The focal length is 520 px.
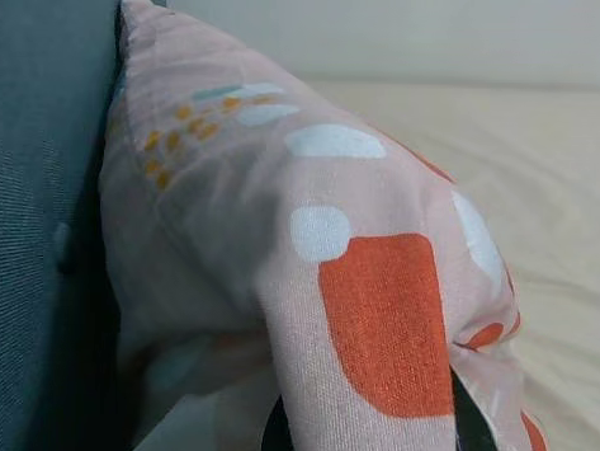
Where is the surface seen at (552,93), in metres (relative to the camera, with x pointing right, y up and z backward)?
(0.446, 0.233, -0.891)

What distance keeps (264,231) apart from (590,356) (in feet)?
1.33

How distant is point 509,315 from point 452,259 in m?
0.04

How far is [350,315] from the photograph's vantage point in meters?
0.07

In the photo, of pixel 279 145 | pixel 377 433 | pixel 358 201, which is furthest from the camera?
pixel 279 145

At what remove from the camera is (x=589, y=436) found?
343 mm

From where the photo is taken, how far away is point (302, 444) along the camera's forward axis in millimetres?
66

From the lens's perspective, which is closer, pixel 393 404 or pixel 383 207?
pixel 393 404

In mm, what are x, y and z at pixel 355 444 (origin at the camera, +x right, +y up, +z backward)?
(7, -27, -64)

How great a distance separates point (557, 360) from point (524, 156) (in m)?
0.42

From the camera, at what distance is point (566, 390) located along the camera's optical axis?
0.37 metres

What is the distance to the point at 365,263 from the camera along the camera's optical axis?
8.0 centimetres

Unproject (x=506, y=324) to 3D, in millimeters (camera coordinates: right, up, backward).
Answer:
(56, -27, -137)

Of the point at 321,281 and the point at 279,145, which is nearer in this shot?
the point at 321,281

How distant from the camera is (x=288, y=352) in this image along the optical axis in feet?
0.23

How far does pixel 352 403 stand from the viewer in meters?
0.07

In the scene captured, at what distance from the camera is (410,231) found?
8.7cm

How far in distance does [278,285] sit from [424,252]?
2.4 centimetres

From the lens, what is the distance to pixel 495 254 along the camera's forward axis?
0.13 m

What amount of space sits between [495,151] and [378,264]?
724 mm

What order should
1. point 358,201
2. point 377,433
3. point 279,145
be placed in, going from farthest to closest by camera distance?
point 279,145 → point 358,201 → point 377,433

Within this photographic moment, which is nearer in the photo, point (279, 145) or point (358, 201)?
point (358, 201)
